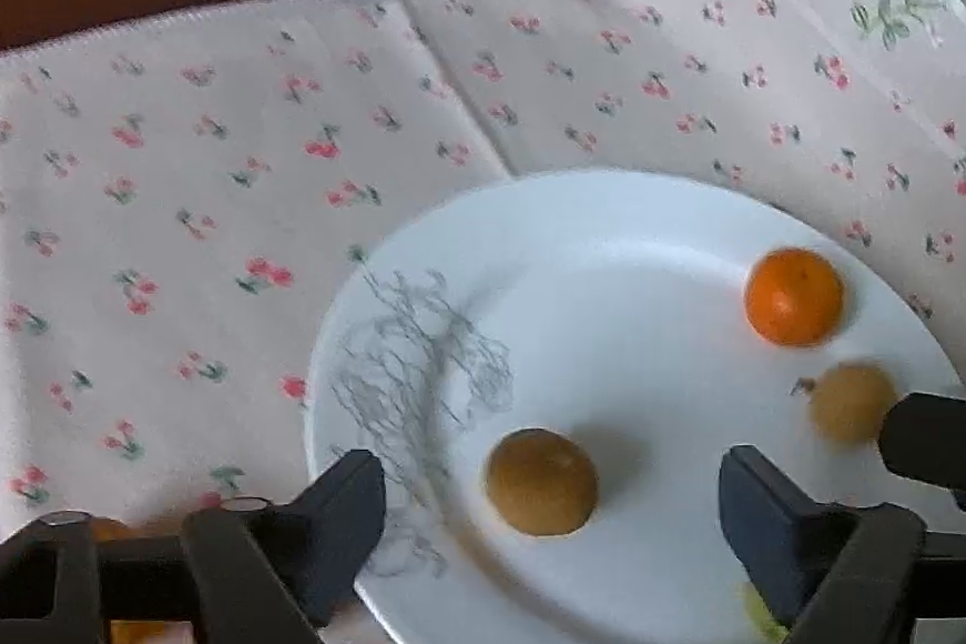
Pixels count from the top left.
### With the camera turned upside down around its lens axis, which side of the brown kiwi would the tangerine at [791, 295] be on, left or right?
Left

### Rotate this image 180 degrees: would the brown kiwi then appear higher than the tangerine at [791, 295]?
Yes

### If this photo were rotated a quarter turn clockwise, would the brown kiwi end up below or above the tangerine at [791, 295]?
Above

